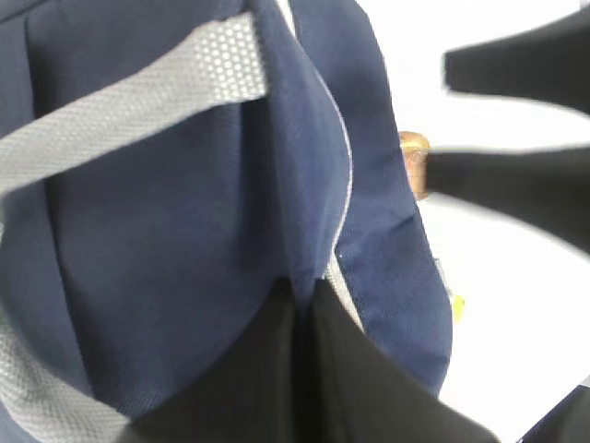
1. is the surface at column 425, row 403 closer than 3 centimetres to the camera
nope
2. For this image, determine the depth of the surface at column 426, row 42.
44.7 centimetres
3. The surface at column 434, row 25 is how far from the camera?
45.5 centimetres
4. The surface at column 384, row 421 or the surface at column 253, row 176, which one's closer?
the surface at column 384, row 421
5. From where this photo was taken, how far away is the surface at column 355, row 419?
6.1 centimetres
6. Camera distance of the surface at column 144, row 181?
13.6 centimetres
